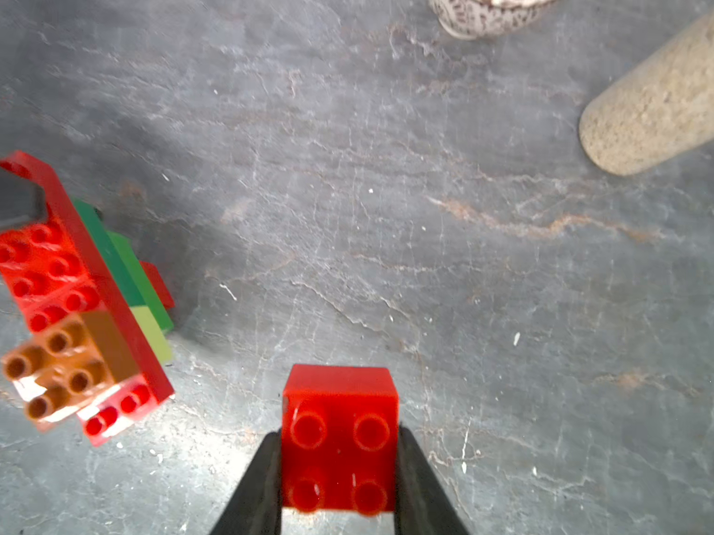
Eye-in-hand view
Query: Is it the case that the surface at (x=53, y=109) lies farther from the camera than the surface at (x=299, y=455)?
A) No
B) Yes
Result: B
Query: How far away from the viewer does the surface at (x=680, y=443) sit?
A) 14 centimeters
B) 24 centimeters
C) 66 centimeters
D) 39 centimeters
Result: B
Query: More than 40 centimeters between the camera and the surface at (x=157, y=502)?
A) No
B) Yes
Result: A
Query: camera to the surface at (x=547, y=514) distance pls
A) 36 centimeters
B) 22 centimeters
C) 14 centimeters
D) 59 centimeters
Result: B
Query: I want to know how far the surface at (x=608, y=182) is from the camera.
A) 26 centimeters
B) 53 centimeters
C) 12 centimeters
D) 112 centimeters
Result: A
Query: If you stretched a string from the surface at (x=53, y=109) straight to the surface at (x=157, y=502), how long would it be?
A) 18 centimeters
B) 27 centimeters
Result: B
